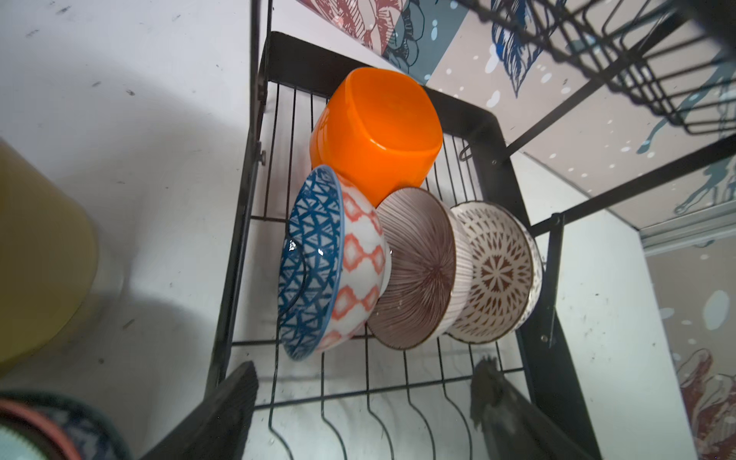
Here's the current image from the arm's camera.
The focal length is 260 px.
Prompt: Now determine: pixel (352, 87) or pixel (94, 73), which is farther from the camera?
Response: pixel (94, 73)

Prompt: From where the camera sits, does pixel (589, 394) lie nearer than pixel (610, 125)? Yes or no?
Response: yes

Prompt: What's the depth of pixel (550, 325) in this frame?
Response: 24.3 cm

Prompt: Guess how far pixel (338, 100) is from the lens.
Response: 21.2 cm

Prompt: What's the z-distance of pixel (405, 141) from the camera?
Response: 20.3 cm

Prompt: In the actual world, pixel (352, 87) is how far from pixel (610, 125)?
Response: 47.8 cm

